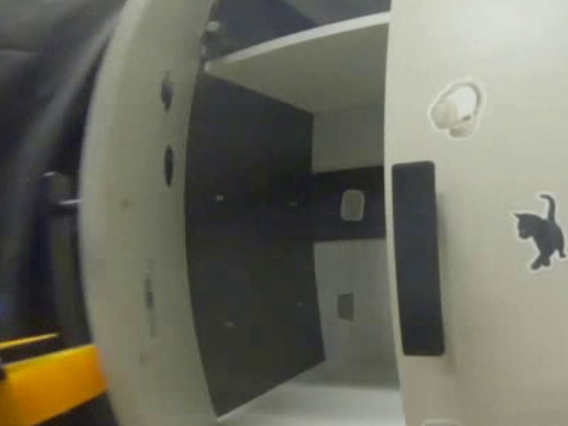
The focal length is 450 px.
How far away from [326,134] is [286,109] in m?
0.089

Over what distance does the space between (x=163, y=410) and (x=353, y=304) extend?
0.377 m

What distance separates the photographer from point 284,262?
0.665m

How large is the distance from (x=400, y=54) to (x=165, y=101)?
0.860 feet

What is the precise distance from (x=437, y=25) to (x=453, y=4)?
26 millimetres

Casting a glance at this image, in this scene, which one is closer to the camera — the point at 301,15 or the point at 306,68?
the point at 306,68

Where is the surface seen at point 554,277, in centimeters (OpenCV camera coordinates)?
(17.8, 4.7, 24.7)

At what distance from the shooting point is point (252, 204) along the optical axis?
0.613 metres

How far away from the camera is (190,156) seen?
1.682ft

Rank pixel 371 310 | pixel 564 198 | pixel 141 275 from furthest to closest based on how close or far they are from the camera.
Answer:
pixel 371 310, pixel 141 275, pixel 564 198

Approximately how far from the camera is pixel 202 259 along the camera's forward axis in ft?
1.711

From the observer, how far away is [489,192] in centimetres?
27.8

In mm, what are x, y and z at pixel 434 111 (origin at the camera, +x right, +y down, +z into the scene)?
(105, -87, 307)

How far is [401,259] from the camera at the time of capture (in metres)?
0.272

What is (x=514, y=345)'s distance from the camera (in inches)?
10.26

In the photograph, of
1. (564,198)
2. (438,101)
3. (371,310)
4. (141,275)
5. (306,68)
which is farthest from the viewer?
(371,310)

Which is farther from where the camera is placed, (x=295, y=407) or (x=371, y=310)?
(x=371, y=310)

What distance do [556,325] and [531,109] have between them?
0.579 feet

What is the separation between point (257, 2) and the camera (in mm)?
589

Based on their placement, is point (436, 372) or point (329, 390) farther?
point (329, 390)

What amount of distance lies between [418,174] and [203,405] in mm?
379

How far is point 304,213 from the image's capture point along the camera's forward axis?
2.361 ft

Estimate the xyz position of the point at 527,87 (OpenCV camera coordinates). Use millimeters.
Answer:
(160, -108, 269)
